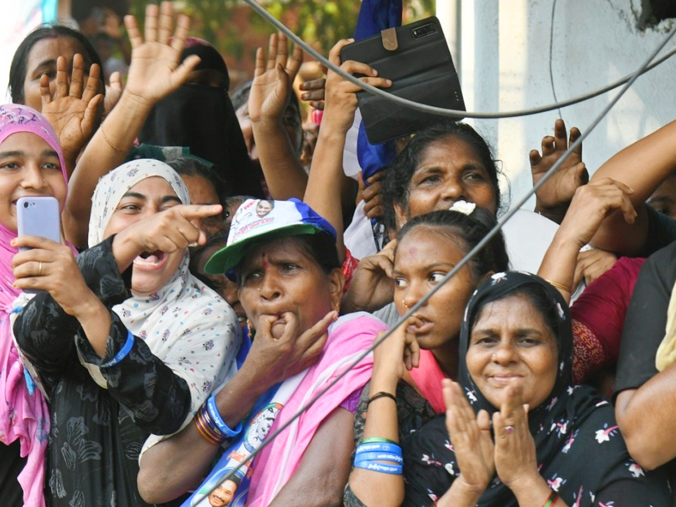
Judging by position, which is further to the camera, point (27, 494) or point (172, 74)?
point (172, 74)

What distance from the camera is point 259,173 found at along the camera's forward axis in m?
9.19

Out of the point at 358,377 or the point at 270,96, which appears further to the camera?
the point at 270,96

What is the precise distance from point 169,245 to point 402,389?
2.62 feet

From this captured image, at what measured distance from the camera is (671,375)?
500 centimetres

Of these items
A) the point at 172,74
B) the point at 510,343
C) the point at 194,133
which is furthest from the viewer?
the point at 194,133

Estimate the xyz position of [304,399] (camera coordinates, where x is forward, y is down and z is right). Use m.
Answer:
(5.90, 0.37, -0.08)

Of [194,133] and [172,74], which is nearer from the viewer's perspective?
[172,74]

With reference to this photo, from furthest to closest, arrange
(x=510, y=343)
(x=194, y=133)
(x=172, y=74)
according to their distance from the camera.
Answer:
(x=194, y=133) → (x=172, y=74) → (x=510, y=343)

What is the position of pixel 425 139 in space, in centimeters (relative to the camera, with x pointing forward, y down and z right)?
(726, -35, 27)

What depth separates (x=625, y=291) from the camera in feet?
19.2

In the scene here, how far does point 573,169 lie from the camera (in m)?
7.26

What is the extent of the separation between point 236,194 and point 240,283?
2646 millimetres

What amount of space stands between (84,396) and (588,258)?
1.45 meters

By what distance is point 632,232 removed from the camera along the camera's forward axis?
21.0 feet

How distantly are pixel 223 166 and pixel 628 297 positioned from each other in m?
3.33

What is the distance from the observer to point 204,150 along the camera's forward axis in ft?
29.5

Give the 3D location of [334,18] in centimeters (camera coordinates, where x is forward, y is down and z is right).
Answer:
(1482, -148, -2)

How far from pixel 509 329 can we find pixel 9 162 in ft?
6.51

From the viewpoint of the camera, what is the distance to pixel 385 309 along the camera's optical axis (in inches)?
270

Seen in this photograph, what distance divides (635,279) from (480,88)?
435cm

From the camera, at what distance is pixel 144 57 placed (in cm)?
721

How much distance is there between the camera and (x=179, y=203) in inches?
265
